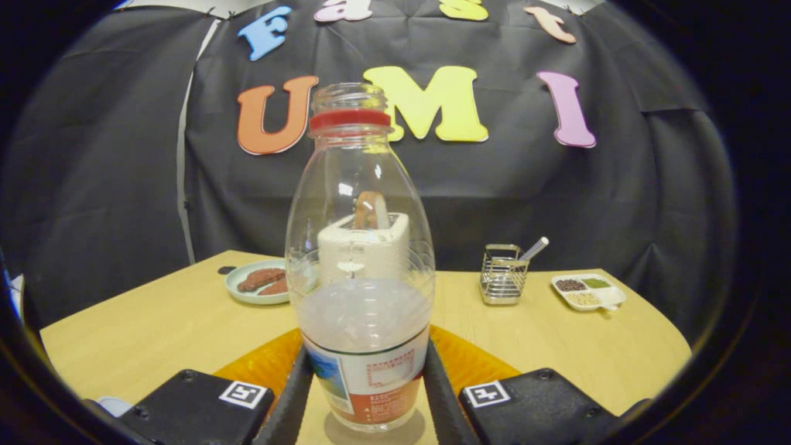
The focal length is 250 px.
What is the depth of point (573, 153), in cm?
49.8
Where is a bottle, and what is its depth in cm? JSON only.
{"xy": [361, 253], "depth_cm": 9.1}
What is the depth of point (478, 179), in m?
0.593
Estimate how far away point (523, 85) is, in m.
0.511
